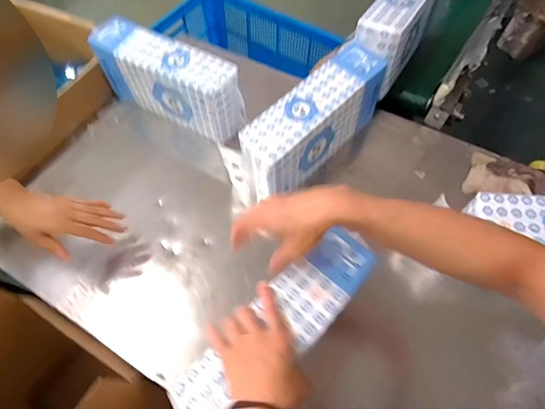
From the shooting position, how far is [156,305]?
655 millimetres

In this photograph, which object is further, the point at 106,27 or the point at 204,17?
the point at 204,17

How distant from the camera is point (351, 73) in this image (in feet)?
2.314

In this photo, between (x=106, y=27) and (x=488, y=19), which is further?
(x=488, y=19)

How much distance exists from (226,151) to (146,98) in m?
0.315

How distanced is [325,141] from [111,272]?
1.591ft

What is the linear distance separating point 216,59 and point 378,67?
323mm

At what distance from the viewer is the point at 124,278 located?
2.216ft

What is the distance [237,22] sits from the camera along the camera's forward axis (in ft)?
6.412

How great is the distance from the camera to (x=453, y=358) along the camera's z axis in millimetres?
769

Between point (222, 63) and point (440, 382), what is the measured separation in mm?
804

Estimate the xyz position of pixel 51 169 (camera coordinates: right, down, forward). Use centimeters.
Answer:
(-50.1, -7.8, 80.8)

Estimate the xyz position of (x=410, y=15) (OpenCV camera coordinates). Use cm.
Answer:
(28.6, -39.2, 76.6)

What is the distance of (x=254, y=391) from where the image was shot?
38.4cm

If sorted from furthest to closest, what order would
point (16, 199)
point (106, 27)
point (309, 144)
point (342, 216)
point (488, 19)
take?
1. point (488, 19)
2. point (106, 27)
3. point (309, 144)
4. point (16, 199)
5. point (342, 216)

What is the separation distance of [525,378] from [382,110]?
597mm

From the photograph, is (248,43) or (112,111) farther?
(248,43)

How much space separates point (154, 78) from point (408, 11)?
55.6 cm

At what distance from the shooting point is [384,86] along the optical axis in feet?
2.670

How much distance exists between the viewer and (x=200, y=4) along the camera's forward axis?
1933 millimetres

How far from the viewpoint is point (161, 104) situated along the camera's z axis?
0.828 metres

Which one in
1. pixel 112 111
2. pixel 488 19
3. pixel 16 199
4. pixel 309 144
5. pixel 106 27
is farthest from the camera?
pixel 488 19

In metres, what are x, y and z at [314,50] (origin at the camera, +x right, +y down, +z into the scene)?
(0.198, -0.735, 1.746)
